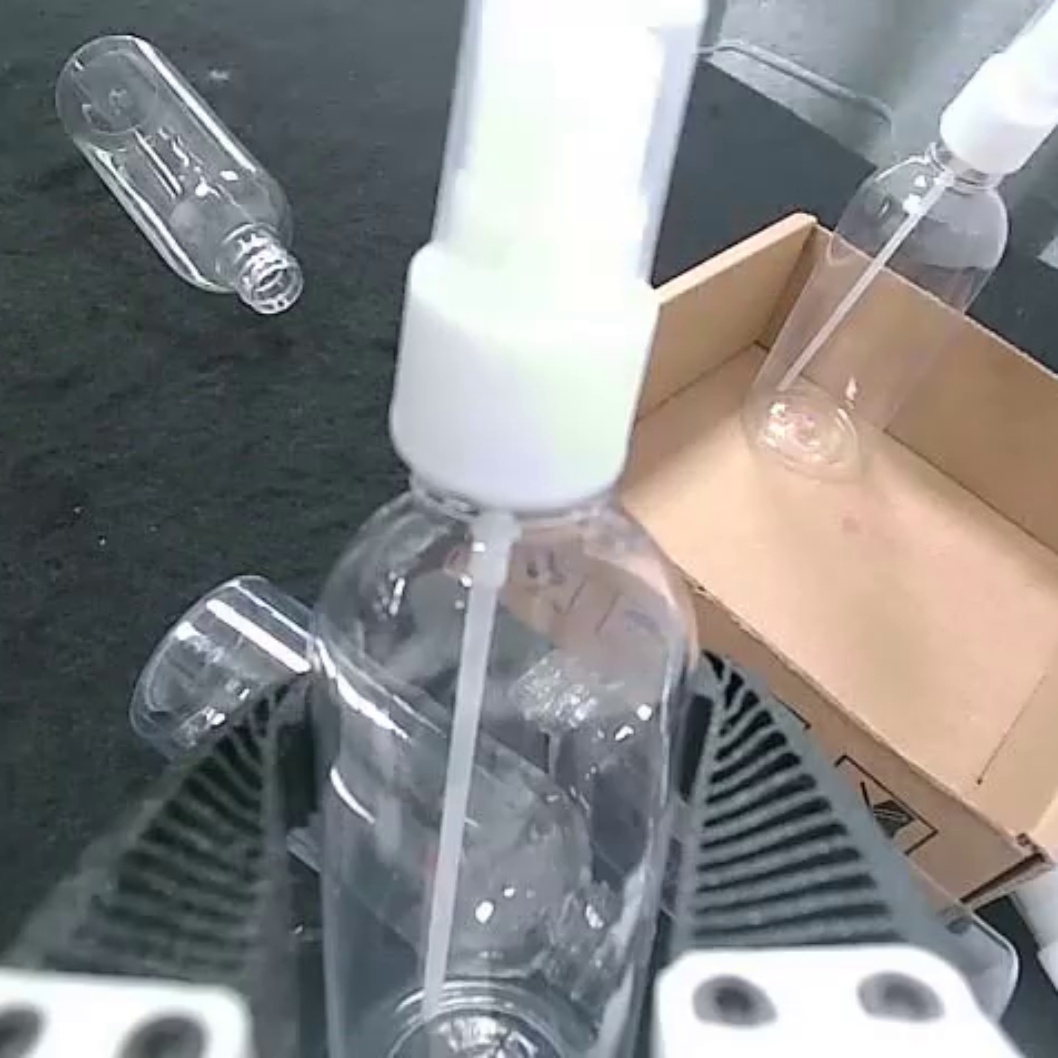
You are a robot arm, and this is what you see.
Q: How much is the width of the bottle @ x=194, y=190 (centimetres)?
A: 3.9 cm
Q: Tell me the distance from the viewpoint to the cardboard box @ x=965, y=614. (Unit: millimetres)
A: 288 mm
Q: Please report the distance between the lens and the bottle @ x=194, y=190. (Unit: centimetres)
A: 29.5 cm
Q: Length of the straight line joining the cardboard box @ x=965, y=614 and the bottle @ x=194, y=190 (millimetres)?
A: 253 mm
